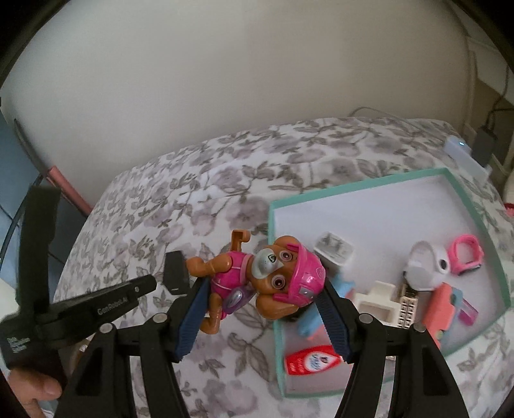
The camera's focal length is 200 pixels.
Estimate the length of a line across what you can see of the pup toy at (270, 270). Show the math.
Physical size ≈ 6.0 cm
Endpoints: (210, 285), (319, 259)
Apparent size = sqrt((319 - 210)^2 + (285 - 259)^2) = 112 px
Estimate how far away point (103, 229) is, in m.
0.478
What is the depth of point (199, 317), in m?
0.089
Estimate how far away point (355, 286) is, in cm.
19.0
